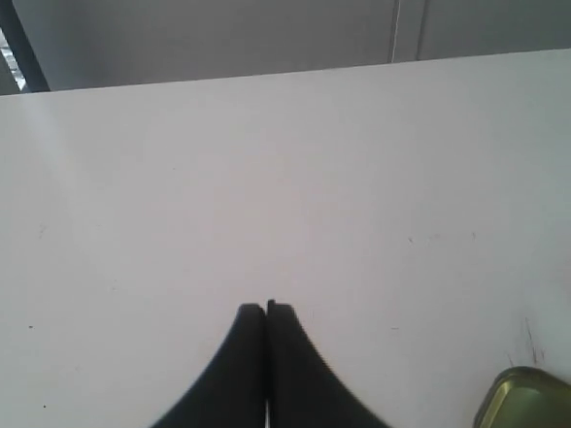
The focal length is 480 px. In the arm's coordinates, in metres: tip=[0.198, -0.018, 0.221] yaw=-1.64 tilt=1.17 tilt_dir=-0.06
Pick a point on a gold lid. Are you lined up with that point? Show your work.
Gold lid: pixel (515, 411)
Where the gripper would land, going straight down: below the picture
Gap right in the picture ≈ 0.157 m
Gap up in the picture ≈ 0.073 m
Picture right, in the arm's axes = (cos(yaw), sin(yaw)) = (cos(-1.64), sin(-1.64)) = (-0.069, -0.998)
Picture up, in the arm's axes = (-sin(yaw), cos(yaw)) = (0.998, -0.069)
Move = gap right · picture right + gap up · picture up = 0.157 · (-0.069, -0.998) + 0.073 · (0.998, -0.069) = (0.062, -0.162) m
Goal = tip + move = (0.198, -0.018) + (0.062, -0.162) = (0.260, -0.180) m
Length of the move = √(0.062² + (-0.162)²) = 0.173 m
Lined up (within 0.02 m)? 0.173 ≥ 0.02, so no
